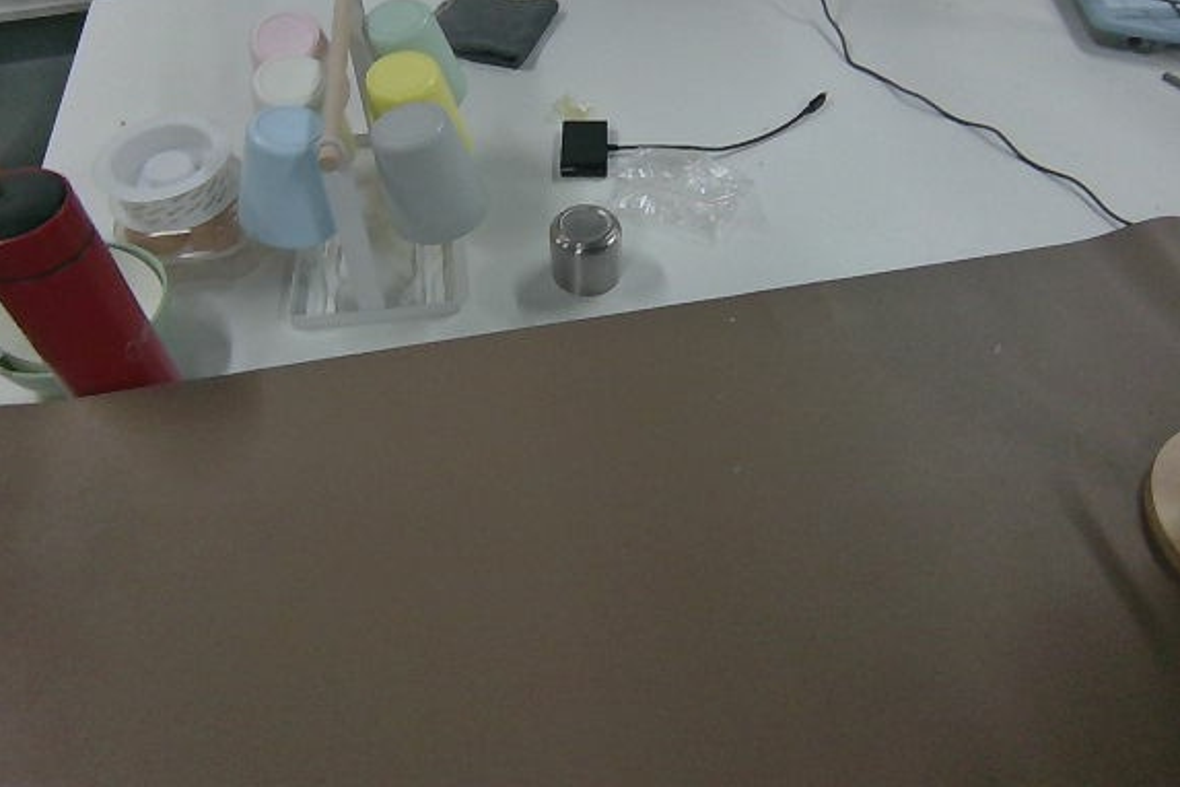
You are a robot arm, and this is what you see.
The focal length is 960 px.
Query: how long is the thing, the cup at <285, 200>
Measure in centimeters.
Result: roughly 10 centimeters
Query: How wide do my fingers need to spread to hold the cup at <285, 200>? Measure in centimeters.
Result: roughly 6 centimeters
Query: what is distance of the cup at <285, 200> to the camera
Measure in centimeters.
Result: roughly 65 centimeters
